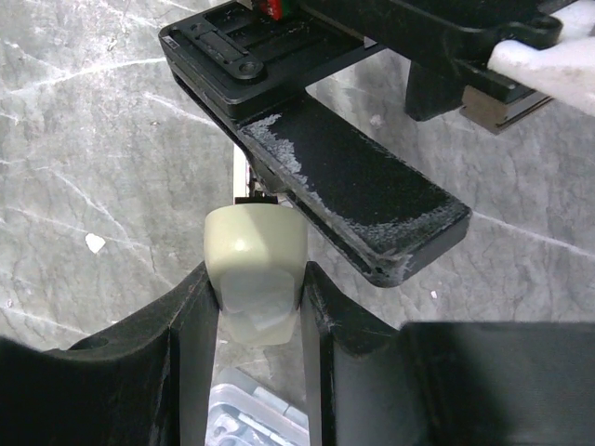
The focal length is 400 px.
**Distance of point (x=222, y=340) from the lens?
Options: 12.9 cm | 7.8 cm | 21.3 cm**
21.3 cm

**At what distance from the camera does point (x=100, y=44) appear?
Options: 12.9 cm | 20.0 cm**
20.0 cm

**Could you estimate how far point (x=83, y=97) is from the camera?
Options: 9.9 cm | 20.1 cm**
20.1 cm

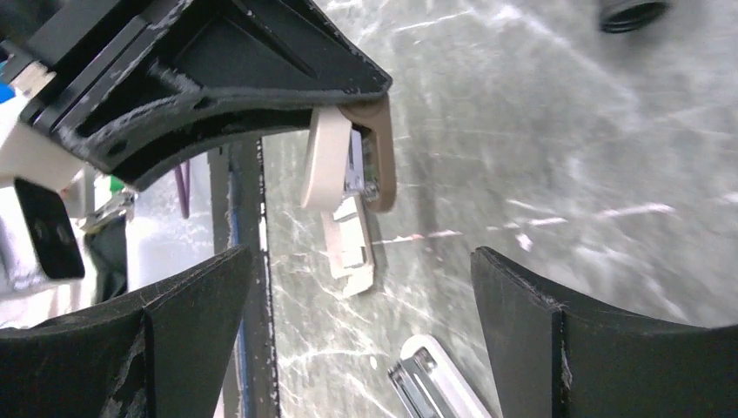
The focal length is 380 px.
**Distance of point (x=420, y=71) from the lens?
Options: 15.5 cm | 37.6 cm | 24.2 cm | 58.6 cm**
24.2 cm

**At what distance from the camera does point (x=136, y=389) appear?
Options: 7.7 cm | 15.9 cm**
7.7 cm

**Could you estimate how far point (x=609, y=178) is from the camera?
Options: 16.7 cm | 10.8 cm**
16.7 cm

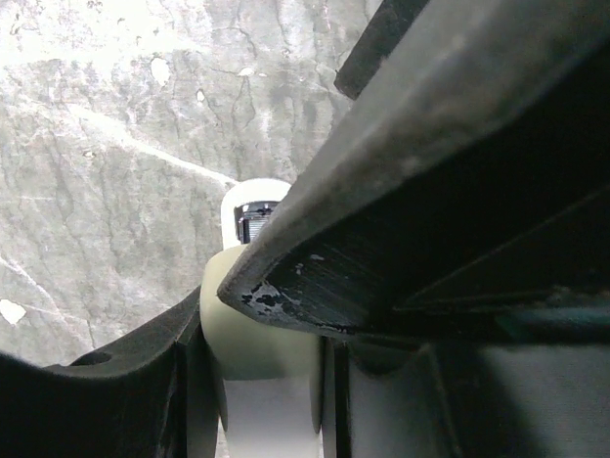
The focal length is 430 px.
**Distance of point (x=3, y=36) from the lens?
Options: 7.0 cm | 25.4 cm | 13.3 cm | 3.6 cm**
13.3 cm

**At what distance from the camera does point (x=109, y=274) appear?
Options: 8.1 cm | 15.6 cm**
15.6 cm

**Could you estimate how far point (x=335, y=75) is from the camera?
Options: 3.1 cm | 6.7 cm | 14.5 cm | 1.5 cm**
14.5 cm

